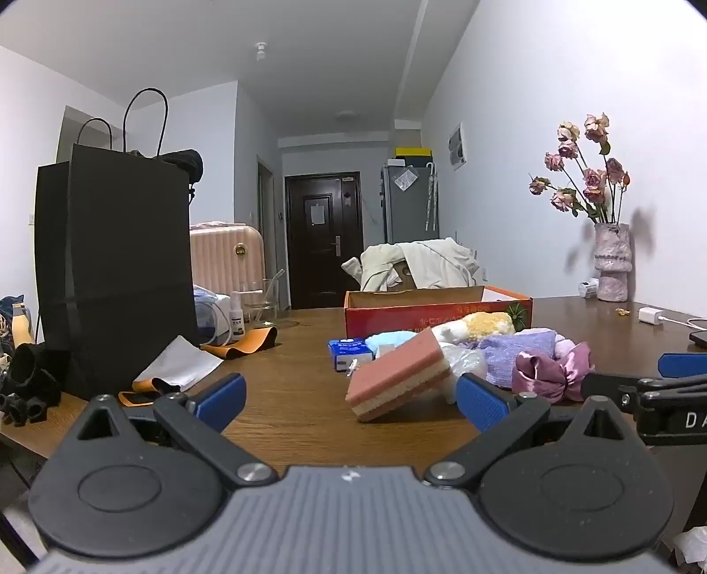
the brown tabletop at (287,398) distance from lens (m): 0.36
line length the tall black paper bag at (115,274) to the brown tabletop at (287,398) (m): 0.27
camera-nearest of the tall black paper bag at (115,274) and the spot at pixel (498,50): tall black paper bag at (115,274)
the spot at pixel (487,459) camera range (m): 0.06
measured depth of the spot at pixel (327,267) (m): 5.10
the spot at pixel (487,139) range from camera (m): 1.82
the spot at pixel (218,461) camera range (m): 0.06
